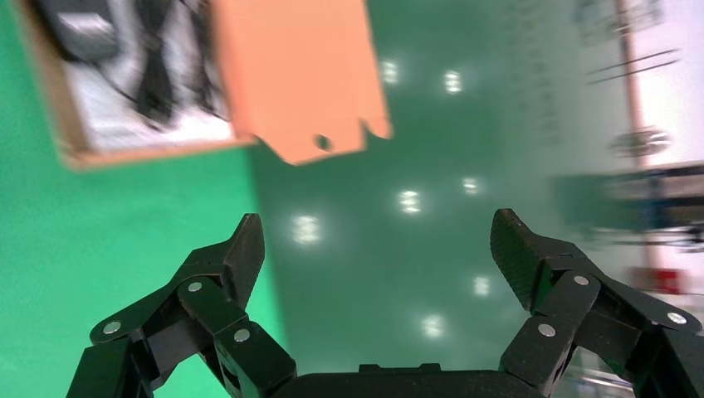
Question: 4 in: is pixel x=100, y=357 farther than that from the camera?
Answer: No.

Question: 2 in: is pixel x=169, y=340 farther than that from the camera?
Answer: Yes.

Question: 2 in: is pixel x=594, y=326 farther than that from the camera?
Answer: Yes.

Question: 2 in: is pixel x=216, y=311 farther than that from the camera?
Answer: Yes.

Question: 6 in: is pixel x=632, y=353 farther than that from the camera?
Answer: No.

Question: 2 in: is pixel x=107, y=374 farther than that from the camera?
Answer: Yes.

